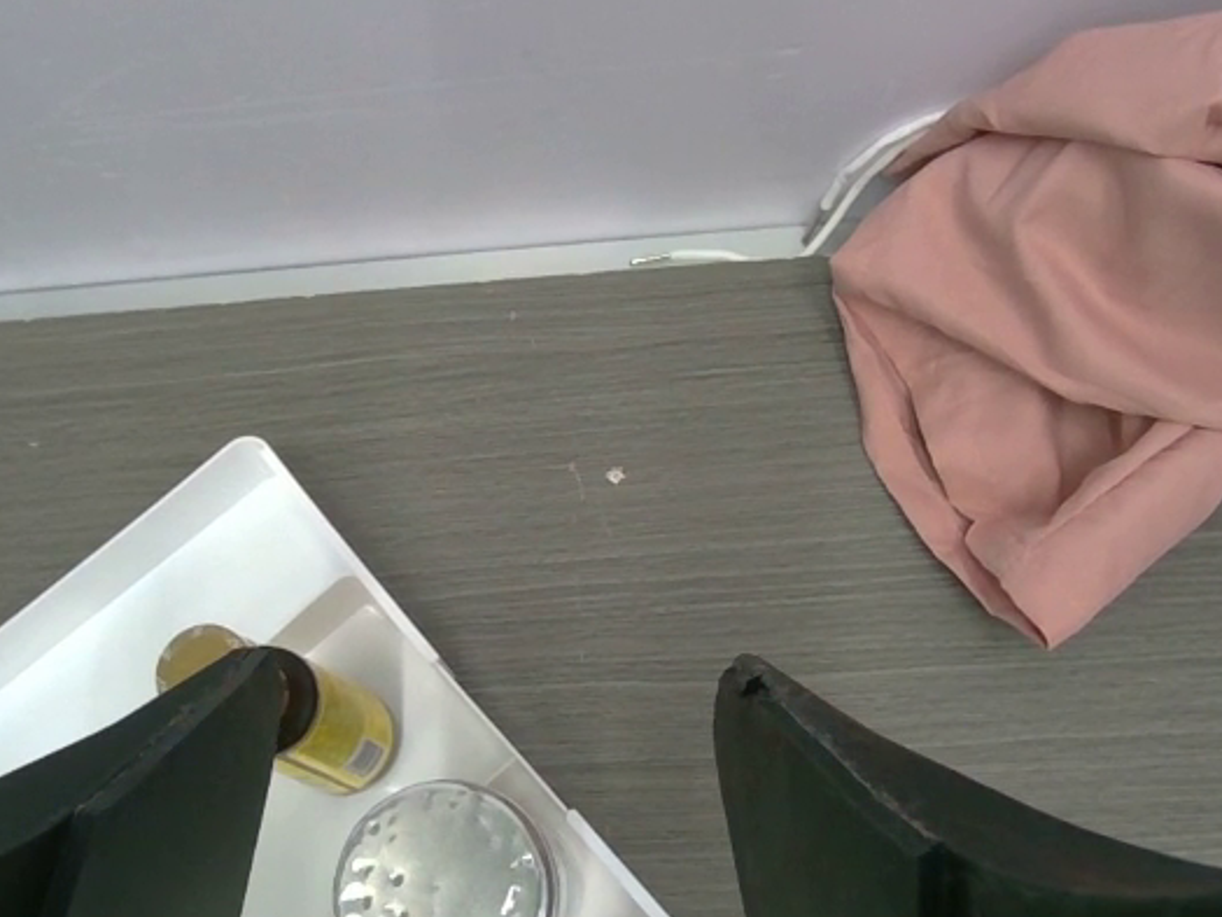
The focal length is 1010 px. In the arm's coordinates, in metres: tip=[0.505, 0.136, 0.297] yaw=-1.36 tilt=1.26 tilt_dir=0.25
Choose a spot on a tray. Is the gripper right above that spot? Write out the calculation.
Tray: at (234, 558)
Spot straight below the gripper: (580, 843)
Gap right in the picture ≈ -0.154 m
Gap up in the picture ≈ 0.130 m
Picture right, in the arm's axes = (cos(yaw), sin(yaw)) = (cos(-1.36), sin(-1.36)) = (0.209, -0.978)
Picture up, in the arm's axes = (-sin(yaw), cos(yaw)) = (0.978, 0.209)
Move = gap right · picture right + gap up · picture up = -0.154 · (0.209, -0.978) + 0.130 · (0.978, 0.209) = (0.095, 0.178) m
Goal = tip + move = (0.505, 0.136) + (0.095, 0.178) = (0.600, 0.314) m
Length of the move = √(0.095² + 0.178²) = 0.202 m
Lined up (within 0.02 m)? 0.202 ≥ 0.02, so no
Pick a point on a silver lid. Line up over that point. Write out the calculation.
Silver lid: at (441, 878)
Spot straight below the gripper: (580, 843)
Gap right in the picture ≈ -0.030 m
Gap up in the picture ≈ -0.020 m
Picture right, in the arm's axes = (cos(yaw), sin(yaw)) = (cos(-1.36), sin(-1.36)) = (0.209, -0.978)
Picture up, in the arm's axes = (-sin(yaw), cos(yaw)) = (0.978, 0.209)
Move = gap right · picture right + gap up · picture up = -0.030 · (0.209, -0.978) + (-0.020) · (0.978, 0.209) = (-0.026, 0.025) m
Goal = tip + move = (0.505, 0.136) + (-0.026, 0.025) = (0.479, 0.161) m
Length of the move = √((-0.026)² + 0.025²) = 0.036 m
Lined up before moving (within 0.02 m)? 0.036 ≥ 0.02, so no
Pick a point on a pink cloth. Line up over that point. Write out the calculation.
Pink cloth: at (1176, 271)
Spot straight below the gripper: (580, 843)
Gap right in the picture ≈ 0.218 m
Gap up in the picture ≈ 0.181 m
Picture right, in the arm's axes = (cos(yaw), sin(yaw)) = (cos(-1.36), sin(-1.36)) = (0.209, -0.978)
Picture up, in the arm's axes = (-sin(yaw), cos(yaw)) = (0.978, 0.209)
Move = gap right · picture right + gap up · picture up = 0.218 · (0.209, -0.978) + 0.181 · (0.978, 0.209) = (0.223, -0.175) m
Goal = tip + move = (0.505, 0.136) + (0.223, -0.175) = (0.728, -0.039) m
Length of the move = √(0.223² + (-0.175)²) = 0.283 m
Lined up before moving (within 0.02 m)? 0.283 ≥ 0.02, so no
